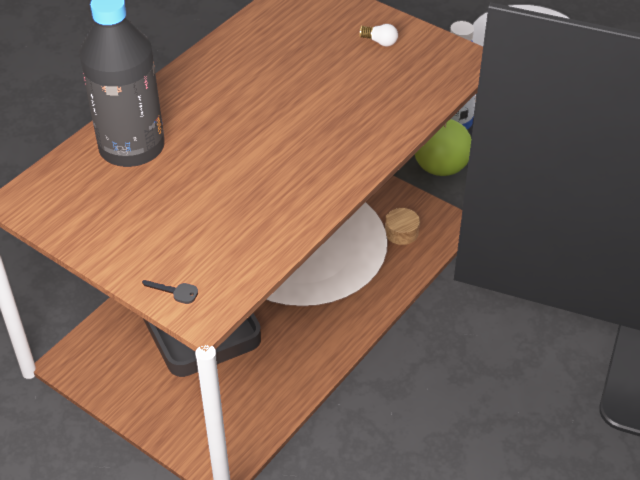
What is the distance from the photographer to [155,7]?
5.746 feet

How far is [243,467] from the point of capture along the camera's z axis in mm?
1182

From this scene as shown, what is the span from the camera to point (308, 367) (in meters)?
1.270

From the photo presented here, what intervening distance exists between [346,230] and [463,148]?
0.620 ft

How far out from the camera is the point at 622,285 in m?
1.179

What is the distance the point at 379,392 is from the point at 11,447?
1.323ft

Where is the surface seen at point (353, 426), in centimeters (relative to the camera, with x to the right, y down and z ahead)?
(3.6, 20.3, 122.6)

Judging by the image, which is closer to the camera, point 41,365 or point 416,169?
point 41,365

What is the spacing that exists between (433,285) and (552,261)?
8.11 inches

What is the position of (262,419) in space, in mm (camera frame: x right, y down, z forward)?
(-62, 195, 1222)

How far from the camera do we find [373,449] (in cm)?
120.6

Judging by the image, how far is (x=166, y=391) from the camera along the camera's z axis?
1.248m

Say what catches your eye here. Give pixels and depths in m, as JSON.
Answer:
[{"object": "key", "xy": [177, 292], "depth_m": 1.002}, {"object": "bulb", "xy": [380, 34], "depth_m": 1.233}]

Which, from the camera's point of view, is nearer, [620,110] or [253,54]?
[620,110]

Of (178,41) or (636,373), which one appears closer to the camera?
(636,373)

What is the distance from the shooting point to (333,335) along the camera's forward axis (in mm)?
1301

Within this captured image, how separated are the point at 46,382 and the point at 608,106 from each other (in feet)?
2.218

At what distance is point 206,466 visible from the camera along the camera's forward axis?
1183 millimetres
